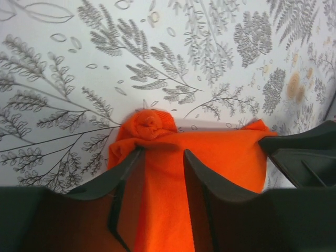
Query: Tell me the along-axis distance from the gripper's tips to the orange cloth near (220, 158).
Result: About 2.4 cm, forward only.
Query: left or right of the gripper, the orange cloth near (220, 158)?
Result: Right, that's it.
